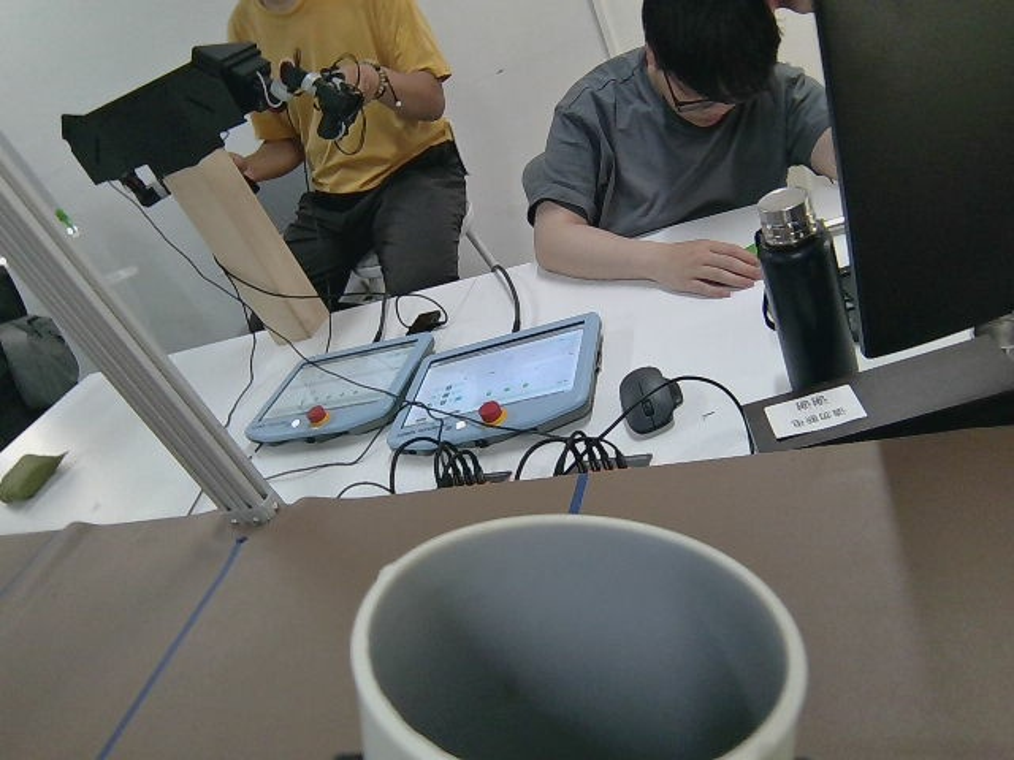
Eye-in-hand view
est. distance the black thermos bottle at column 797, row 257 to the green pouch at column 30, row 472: 57.1 in.
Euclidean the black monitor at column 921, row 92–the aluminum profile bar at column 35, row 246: 27.7 in.
